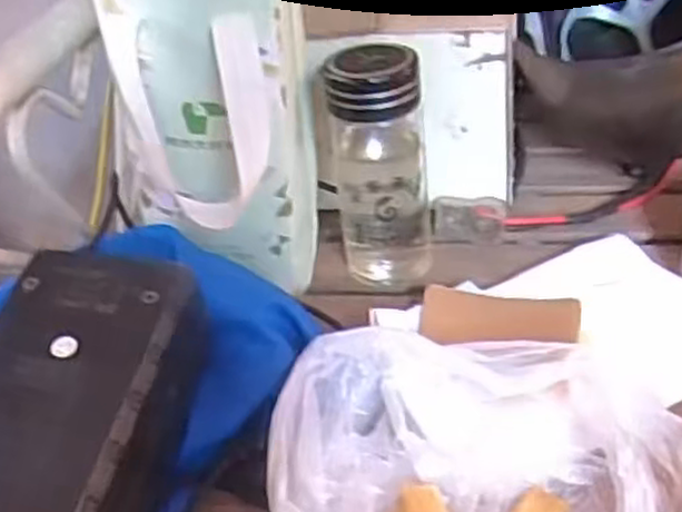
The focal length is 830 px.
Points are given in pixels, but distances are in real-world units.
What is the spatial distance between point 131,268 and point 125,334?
0.153 ft

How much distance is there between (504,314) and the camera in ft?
1.926

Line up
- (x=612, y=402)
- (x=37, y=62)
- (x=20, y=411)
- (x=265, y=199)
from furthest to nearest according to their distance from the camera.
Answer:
(x=265, y=199) > (x=37, y=62) > (x=612, y=402) > (x=20, y=411)

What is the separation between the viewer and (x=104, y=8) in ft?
1.622

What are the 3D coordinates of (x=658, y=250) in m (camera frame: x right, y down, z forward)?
(0.251, -0.004, 0.653)

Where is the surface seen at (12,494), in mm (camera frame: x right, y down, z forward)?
(-154, 112, 393)

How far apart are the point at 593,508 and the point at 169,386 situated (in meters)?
0.244

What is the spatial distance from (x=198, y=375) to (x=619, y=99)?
14.70 inches

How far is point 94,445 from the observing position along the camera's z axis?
407mm

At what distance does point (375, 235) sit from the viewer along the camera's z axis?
2.059 feet

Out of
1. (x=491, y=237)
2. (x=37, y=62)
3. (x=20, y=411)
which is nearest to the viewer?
(x=20, y=411)

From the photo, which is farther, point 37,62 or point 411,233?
point 411,233

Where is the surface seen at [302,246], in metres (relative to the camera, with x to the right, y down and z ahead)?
(-0.030, -0.007, 0.639)

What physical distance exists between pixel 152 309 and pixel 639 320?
33.8 centimetres

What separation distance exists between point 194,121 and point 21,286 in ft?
0.483

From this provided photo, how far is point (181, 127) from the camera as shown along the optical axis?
53.8cm

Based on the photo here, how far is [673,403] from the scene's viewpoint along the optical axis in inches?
20.51

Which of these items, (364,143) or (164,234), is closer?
(164,234)

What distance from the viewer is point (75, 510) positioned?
1.262 feet

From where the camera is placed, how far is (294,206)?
59.9 cm

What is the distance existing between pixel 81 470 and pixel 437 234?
1.211 feet

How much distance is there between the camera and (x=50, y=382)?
1.434 ft
